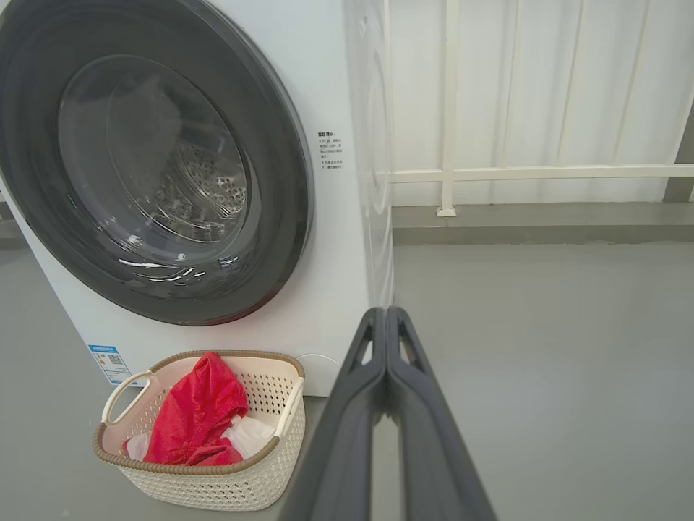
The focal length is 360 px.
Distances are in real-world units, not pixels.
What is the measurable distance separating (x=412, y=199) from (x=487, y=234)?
0.997 feet

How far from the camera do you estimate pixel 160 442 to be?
20.39 inches

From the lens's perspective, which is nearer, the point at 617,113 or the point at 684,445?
the point at 684,445

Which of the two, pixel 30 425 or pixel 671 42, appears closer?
pixel 30 425

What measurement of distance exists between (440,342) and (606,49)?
1067mm

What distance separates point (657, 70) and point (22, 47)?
156.3cm

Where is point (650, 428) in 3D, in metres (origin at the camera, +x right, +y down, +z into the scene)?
(0.485, 0.270, 0.522)

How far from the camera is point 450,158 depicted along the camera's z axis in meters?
1.147

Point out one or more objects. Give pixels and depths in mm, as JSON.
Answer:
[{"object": "low grey kerb", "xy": [597, 231], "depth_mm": 1137}, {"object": "white railing", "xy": [597, 173], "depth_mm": 1111}]

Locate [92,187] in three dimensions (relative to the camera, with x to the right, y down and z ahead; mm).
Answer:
(-395, -113, 570)

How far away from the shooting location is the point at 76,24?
40.9 cm

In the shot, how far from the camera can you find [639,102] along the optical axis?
3.570ft

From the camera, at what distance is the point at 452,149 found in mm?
1133

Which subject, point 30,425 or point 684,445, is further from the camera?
point 30,425

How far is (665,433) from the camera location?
20.15 inches

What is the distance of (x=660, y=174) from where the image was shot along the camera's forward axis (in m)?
1.105

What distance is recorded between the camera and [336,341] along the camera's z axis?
1.913 ft

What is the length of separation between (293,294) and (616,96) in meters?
1.244
